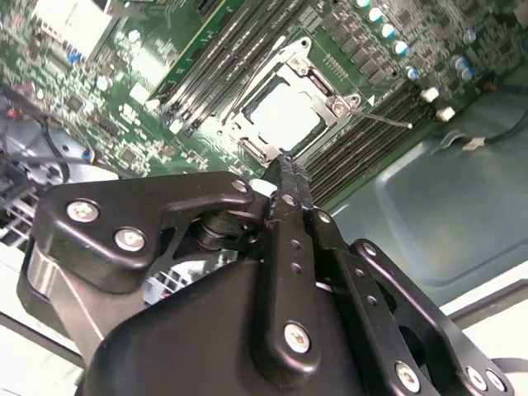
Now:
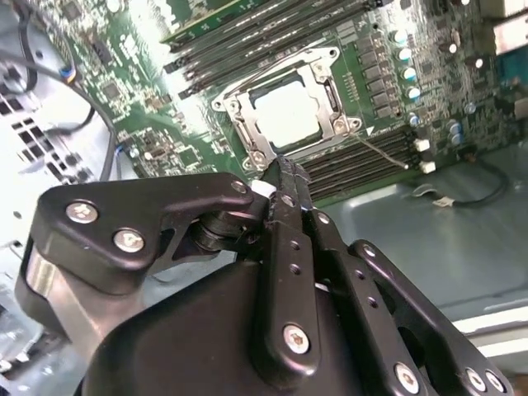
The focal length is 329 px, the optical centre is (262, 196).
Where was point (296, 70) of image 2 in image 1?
[276, 73]
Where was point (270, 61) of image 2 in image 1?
[250, 75]
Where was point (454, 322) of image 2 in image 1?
[508, 271]
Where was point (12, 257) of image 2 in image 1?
hidden
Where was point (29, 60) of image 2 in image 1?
[58, 156]
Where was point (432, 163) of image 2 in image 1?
[449, 108]
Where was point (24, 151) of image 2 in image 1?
hidden
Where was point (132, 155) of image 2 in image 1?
hidden
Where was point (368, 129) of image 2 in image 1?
[369, 100]
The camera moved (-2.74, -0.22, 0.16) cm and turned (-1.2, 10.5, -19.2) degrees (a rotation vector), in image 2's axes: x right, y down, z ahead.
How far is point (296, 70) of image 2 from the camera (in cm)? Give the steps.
Match in image 1: (276, 73)
Lens distortion: small
Corrected for the turn = (276, 73) rotated by (1.2, -10.5, 19.2) degrees = (258, 67)
Parallax in x = 258 − 296 = -38 px
Pixels from centre = 258 − 262 = -4 px
Depth = (focal length × move right − pixels from centre × move ahead) ÷ parallax = (329 × (-2.74) − (-4) × 0.16) ÷ (-38) = (-901.46 − (-0.64)) ÷ (-38) = -900.82 ÷ (-38) = 23.7 cm
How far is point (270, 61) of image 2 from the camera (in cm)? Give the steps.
Match in image 1: (250, 75)
Lens distortion: small
Corrected for the turn = (250, 75) rotated by (1.2, -10.5, 19.2) degrees = (232, 58)
Parallax in x = 232 − 270 = -38 px
Pixels from centre = 232 − 262 = -30 px
Depth = (focal length × move right − pixels from centre × move ahead) ÷ parallax = (329 × (-2.74) − (-30) × 0.16) ÷ (-38) = (-901.46 − (-4.8)) ÷ (-38) = -896.66 ÷ (-38) = 23.6 cm
